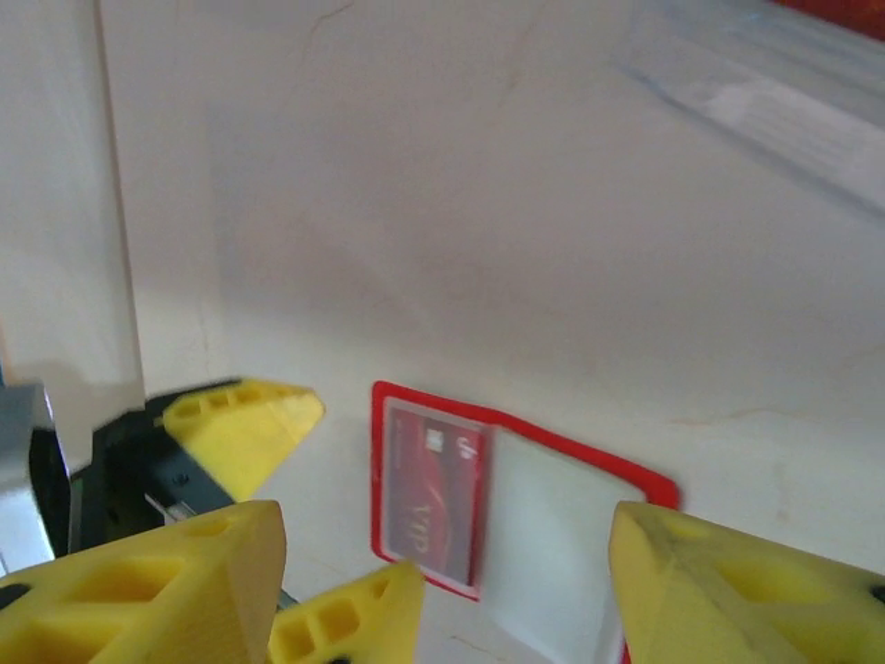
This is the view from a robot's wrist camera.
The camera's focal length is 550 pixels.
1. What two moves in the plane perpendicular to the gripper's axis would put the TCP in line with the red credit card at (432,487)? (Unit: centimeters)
0.7 cm to the left, 12.1 cm down.
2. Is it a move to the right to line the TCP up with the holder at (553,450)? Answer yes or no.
Yes.
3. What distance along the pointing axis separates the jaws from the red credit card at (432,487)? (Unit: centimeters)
About 14.0 cm.
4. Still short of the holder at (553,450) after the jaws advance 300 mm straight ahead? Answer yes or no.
No.
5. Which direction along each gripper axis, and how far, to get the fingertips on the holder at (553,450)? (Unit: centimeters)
4.6 cm to the right, 7.8 cm down, 11.7 cm forward.
